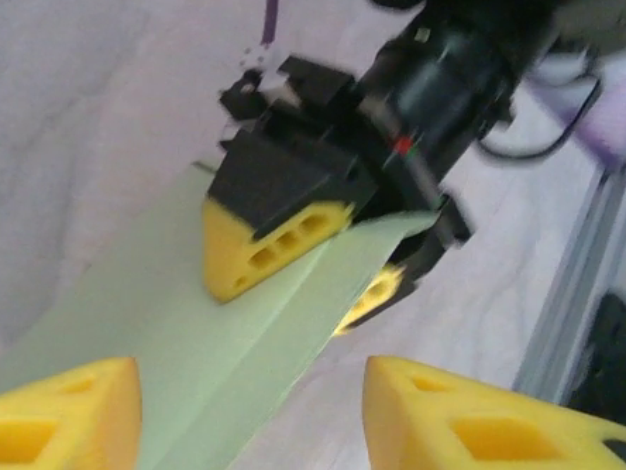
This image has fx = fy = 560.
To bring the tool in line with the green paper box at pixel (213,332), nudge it left.
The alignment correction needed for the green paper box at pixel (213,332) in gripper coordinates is 1.3 cm to the left and 7.3 cm down.
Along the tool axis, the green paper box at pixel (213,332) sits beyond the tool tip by 9.6 cm.
